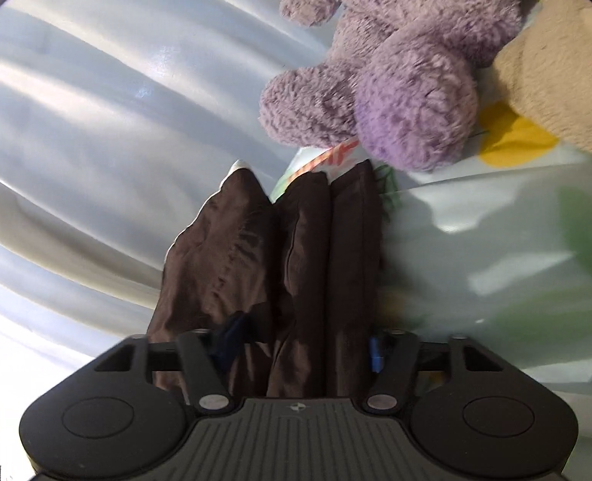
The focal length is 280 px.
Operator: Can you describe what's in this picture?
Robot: A dark brown piece of folded fabric sits between the black jaws of my gripper, with fuzzy purple and tan plush toys lying behind it on a shiny patterned sheet beside a silvery-grey surface.
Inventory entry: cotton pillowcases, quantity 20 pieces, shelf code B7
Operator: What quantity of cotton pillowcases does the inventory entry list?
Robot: 20 pieces
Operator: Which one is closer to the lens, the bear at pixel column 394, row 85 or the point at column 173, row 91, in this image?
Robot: the bear at pixel column 394, row 85
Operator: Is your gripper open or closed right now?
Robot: It's open, with its two jaws apart.
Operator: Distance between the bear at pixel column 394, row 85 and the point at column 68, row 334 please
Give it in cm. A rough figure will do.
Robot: 110 cm
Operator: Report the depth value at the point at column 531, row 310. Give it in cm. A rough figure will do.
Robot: 8 cm
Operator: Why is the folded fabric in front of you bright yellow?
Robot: It isn't yellow; the folded fabric is dark brown.
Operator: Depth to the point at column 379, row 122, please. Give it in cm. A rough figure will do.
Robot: 15 cm
